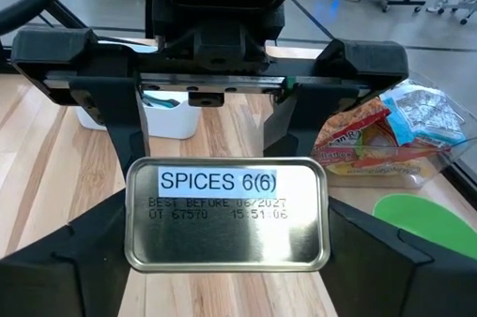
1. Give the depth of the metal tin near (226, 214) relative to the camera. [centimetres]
8.8 centimetres
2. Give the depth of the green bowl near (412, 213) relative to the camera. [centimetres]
36.1 centimetres
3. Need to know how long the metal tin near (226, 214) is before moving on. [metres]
0.057 metres
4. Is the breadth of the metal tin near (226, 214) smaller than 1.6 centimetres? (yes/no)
no
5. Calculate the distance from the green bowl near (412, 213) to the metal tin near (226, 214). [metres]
0.376 metres
